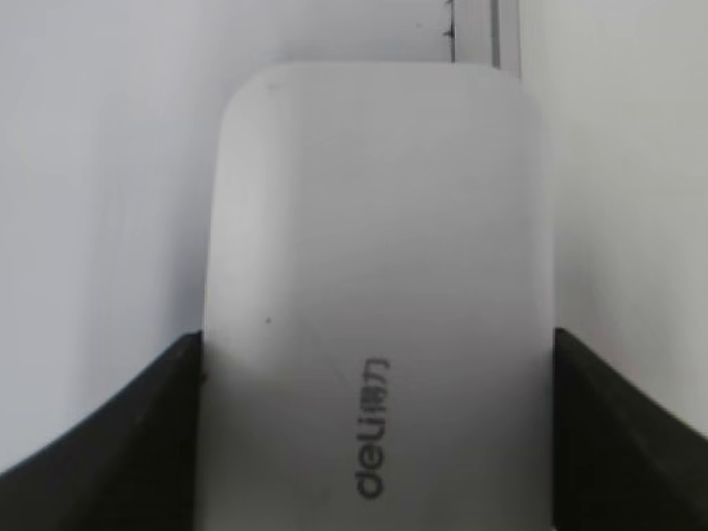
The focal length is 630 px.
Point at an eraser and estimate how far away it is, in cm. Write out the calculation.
Position in the image: (377, 275)
Endpoints: (205, 316), (553, 319)
Size in the image = √((553 - 205)² + (319 - 316)²) = 348 px
True size ≈ 6.0 cm
Distance from the camera = focal length × true size / size in the image = 630 × 6.0 / 348 = 10.9 cm
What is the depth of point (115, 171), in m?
0.17
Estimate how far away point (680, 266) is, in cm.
17.9
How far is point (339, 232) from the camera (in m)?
0.11
